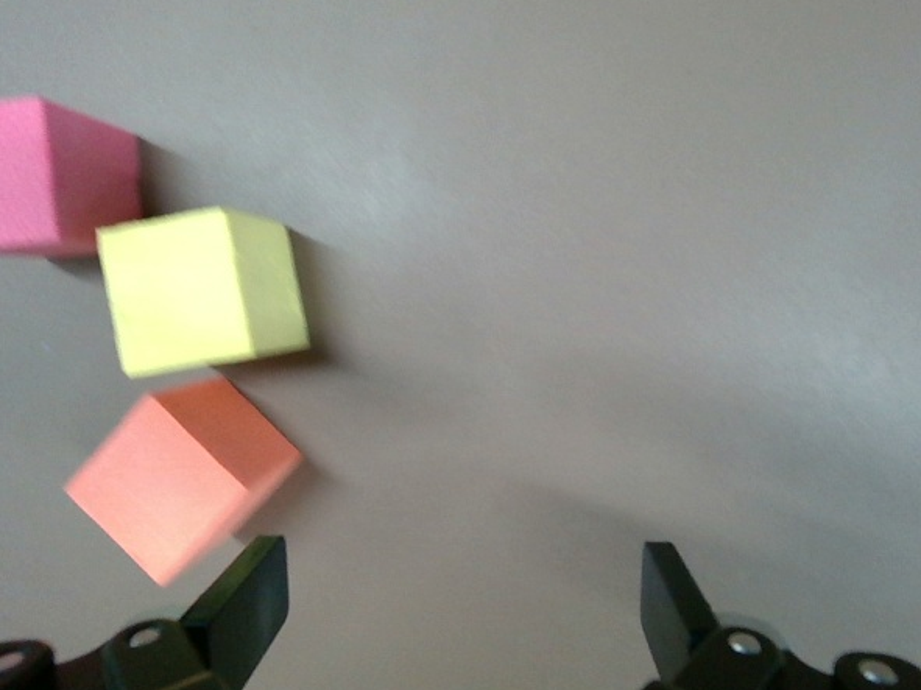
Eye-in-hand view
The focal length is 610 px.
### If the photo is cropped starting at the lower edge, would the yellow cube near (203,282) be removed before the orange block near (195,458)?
no

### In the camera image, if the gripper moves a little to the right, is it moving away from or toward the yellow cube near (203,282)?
away from

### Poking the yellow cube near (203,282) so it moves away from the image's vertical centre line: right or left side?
right

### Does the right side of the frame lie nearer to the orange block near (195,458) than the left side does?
no

